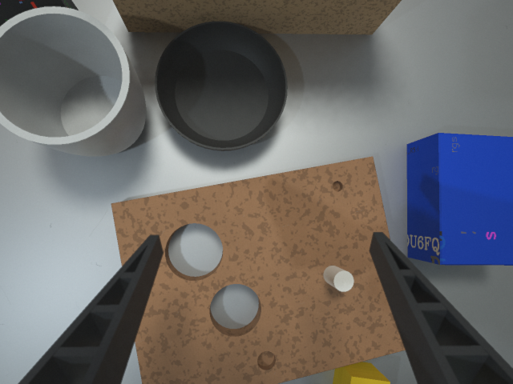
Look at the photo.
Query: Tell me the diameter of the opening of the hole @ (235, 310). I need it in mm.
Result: around 32 millimeters
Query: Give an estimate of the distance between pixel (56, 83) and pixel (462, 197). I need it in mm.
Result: around 257 millimeters
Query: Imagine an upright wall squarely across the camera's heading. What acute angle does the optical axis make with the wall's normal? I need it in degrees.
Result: around 82 degrees
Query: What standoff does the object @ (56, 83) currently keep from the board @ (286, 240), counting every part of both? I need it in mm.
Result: around 29 millimeters
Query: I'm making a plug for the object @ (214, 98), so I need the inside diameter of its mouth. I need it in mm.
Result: around 79 millimeters
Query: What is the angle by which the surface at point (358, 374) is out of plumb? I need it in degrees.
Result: around 1 degree
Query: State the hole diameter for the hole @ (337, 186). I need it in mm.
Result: around 7 millimeters
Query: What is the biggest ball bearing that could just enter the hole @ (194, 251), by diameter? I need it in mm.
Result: around 35 millimeters
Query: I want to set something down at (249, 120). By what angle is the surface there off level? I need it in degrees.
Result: around 0 degrees
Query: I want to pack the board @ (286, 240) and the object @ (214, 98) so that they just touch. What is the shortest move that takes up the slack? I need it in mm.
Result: around 19 millimeters
